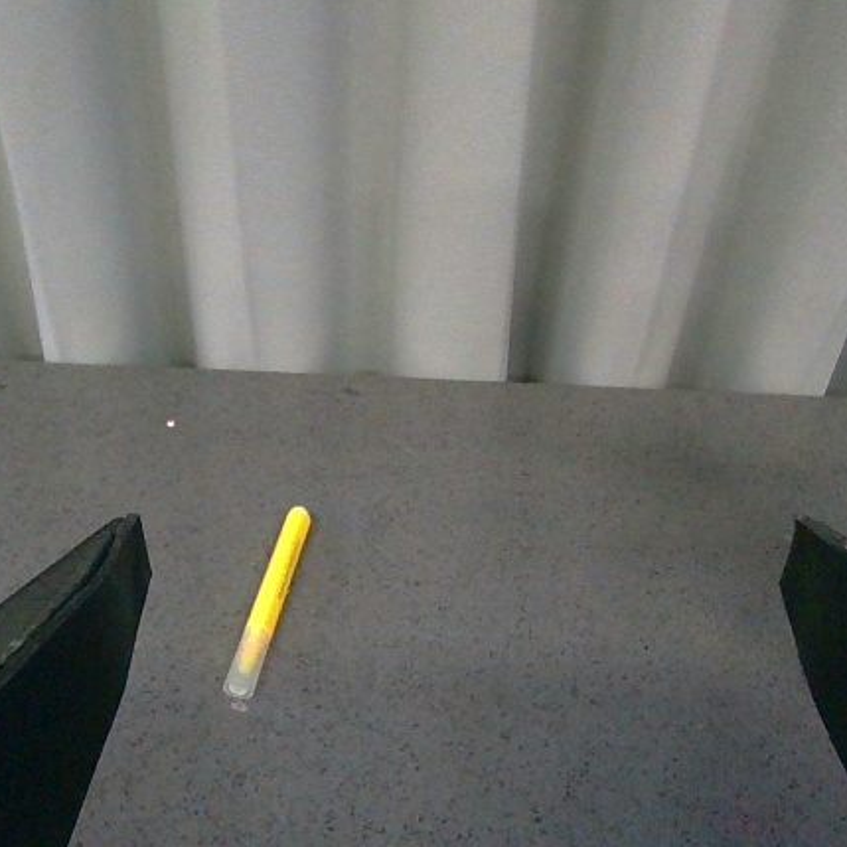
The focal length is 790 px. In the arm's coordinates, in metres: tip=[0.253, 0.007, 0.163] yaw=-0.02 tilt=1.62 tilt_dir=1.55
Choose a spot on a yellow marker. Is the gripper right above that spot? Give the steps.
Yellow marker: pixel (249, 660)
Where the gripper would land: below the picture
Offset right in the picture: about -0.072 m
Offset up in the picture: about 0.215 m
Picture right, in the arm's axes = (cos(yaw), sin(yaw)) = (cos(-0.02), sin(-0.02)) = (1.000, -0.020)
Picture up, in the arm's axes = (-sin(yaw), cos(yaw)) = (0.020, 1.000)
Move = offset right * picture right + offset up * picture up = -0.072 * (1.000, -0.020) + 0.215 * (0.020, 1.000) = (-0.068, 0.216) m
Goal = tip + move = (0.253, 0.007) + (-0.068, 0.216) = (0.185, 0.223) m
Distance to move = sqrt((-0.068)^2 + 0.216^2) = 0.226 m
Lined up (within 0.02 m)? 0.226 >= 0.02, so no
